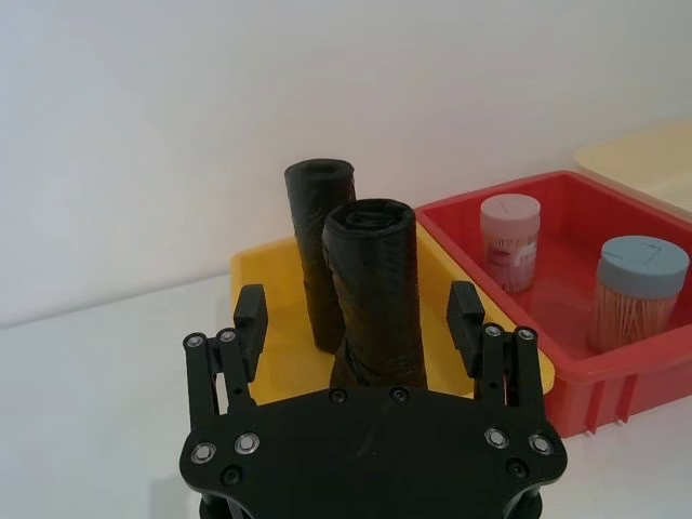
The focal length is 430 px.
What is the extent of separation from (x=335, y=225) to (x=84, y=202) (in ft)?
1.074

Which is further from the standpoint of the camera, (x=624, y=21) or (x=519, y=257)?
(x=624, y=21)

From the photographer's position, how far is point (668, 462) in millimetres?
264

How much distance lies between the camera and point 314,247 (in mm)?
312

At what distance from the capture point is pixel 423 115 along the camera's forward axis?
0.481 metres

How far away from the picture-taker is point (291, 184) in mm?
296

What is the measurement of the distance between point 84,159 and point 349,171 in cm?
27.1

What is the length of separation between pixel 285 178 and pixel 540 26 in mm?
369

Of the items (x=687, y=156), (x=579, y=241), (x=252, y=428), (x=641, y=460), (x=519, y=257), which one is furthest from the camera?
(x=687, y=156)

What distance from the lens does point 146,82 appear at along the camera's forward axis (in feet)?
1.271

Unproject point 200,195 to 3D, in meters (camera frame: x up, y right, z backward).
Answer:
(0.070, -0.153, -0.452)

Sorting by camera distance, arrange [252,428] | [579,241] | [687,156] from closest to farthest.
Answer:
[252,428]
[579,241]
[687,156]

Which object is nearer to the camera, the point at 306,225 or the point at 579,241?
the point at 306,225

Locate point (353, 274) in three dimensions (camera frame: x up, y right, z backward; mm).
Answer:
(-7, 4, -209)

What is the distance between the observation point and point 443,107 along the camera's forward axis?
483 millimetres

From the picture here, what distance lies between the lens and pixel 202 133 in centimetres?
42.4

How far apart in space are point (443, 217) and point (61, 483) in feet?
1.302

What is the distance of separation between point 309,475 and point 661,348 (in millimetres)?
240

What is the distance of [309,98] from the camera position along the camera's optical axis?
43.8 centimetres

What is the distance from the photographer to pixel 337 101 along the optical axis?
17.61 inches

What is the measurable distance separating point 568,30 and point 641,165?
196 mm

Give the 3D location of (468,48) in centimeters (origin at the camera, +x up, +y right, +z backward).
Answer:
(23.0, 13.4, -45.7)
